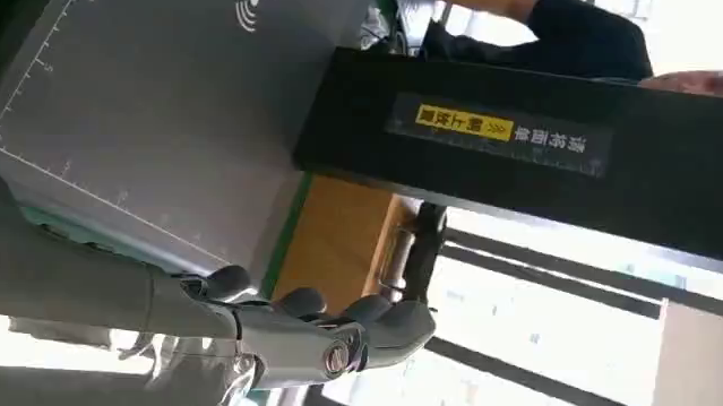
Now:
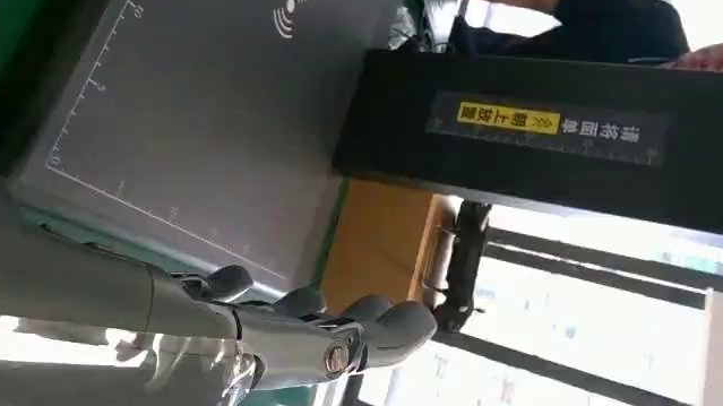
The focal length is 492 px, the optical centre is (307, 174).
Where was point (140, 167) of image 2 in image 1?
[88, 150]
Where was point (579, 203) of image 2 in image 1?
[526, 208]
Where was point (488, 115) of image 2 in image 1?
[445, 119]
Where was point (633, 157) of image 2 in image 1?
[578, 167]
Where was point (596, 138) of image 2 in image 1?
[545, 147]
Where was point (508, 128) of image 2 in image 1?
[464, 132]
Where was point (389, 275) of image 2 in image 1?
[346, 271]
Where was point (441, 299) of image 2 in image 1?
[398, 297]
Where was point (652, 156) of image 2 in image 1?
[595, 167]
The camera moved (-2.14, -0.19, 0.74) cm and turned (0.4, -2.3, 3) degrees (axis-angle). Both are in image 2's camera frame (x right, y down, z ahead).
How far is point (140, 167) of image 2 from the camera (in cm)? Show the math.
Same point in image 1: (88, 150)
Lens distortion: small
With the camera's turn undone = (88, 150) rotated by (-0.4, 2.3, -3) degrees = (110, 165)
Shift in x = 110 − 140 = -30 px
Pixels from centre = 110 − 307 = -197 px
Depth = (focal length × move right − pixels from centre × move ahead) ÷ shift = (492 × (-2.14) − (-197) × 0.74) ÷ (-30) = (-1052.88 − (-145.78)) ÷ (-30) = -907.1 ÷ (-30) = 30.2 cm
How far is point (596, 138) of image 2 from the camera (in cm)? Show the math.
Same point in image 1: (545, 147)
Lens distortion: small
With the camera's turn undone = (545, 147) rotated by (-0.4, 2.3, -3) degrees = (568, 137)
Shift in x = 568 − 596 = -28 px
Pixels from centre = 568 − 307 = 261 px
Depth = (focal length × move right − pixels from centre × move ahead) ÷ shift = (492 × (-2.14) − 261 × 0.74) ÷ (-28) = (-1052.88 − 193.14) ÷ (-28) = -1246.02 ÷ (-28) = 44.5 cm
